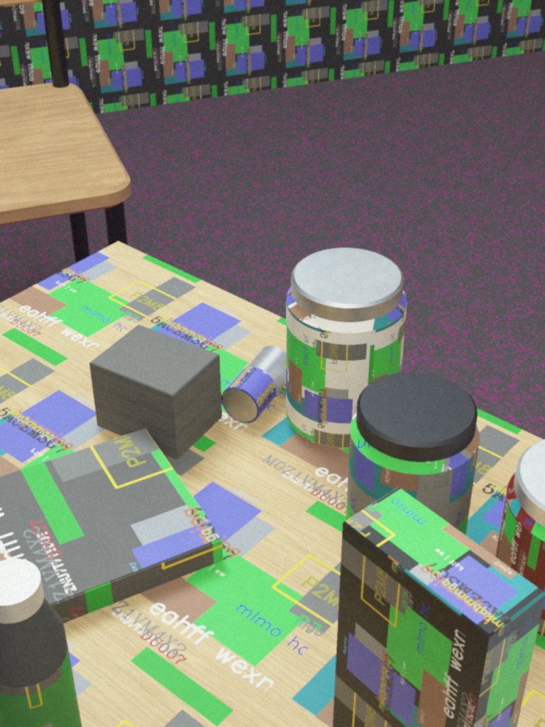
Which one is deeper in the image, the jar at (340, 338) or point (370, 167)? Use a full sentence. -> Measured from the camera, the farther of point (370, 167) and the jar at (340, 338) is point (370, 167).
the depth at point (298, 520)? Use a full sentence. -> Relative to the camera, point (298, 520) sits at a depth of 74.3 centimetres.
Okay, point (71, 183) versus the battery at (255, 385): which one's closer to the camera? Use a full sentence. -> When point (71, 183) and the battery at (255, 385) are compared by distance to the camera, the closer is the battery at (255, 385).
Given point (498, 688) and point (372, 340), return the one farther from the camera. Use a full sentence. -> Ranking point (498, 688) and point (372, 340) by depth, the farther comes out as point (372, 340).
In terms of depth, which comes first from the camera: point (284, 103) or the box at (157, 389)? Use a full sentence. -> Between the box at (157, 389) and point (284, 103), the nearer to the camera turns out to be the box at (157, 389).
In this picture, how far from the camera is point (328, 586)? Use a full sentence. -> The distance from the camera to point (328, 586) comes out to 69.5 centimetres.
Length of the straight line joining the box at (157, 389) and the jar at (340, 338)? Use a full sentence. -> The box at (157, 389) and the jar at (340, 338) are 13.5 centimetres apart.
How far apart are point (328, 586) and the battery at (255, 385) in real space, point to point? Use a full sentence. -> As the crow flies, point (328, 586) to the battery at (255, 385) is 18.2 centimetres.
